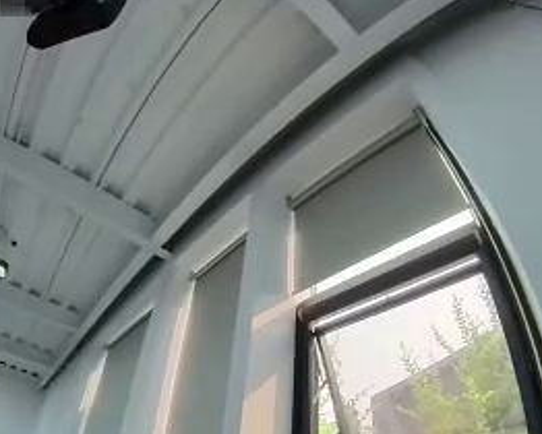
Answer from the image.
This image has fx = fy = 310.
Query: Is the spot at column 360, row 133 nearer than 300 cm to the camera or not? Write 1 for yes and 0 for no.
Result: 1
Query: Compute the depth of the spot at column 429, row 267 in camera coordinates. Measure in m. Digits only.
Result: 0.957
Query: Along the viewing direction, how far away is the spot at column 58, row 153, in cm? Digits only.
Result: 187.4
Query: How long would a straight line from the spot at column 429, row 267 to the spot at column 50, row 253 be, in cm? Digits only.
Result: 289.1
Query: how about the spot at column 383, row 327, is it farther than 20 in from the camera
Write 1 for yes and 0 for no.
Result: 1
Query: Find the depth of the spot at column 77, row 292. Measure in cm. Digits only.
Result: 284.9
